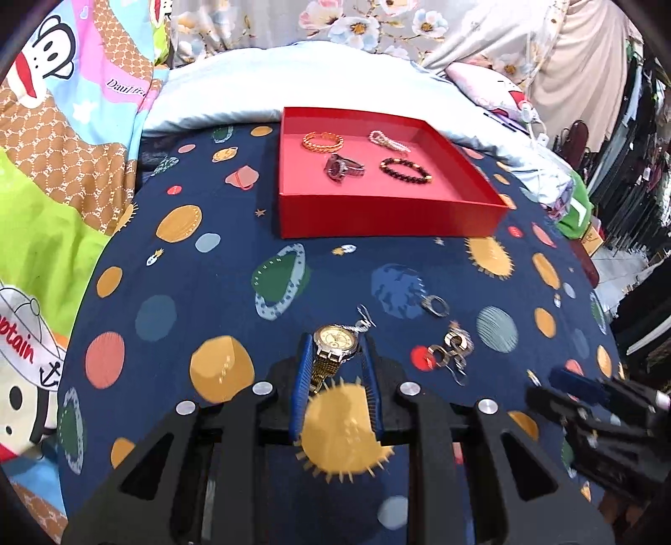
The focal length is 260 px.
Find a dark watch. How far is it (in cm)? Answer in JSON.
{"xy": [344, 167], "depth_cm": 28.0}
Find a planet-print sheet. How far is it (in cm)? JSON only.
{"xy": [201, 293], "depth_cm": 18.4}
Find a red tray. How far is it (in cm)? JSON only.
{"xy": [390, 217], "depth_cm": 22.3}
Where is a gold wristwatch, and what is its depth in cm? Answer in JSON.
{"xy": [335, 340], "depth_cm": 12.3}
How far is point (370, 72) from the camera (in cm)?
68.8
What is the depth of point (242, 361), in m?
0.159
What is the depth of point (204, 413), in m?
0.064
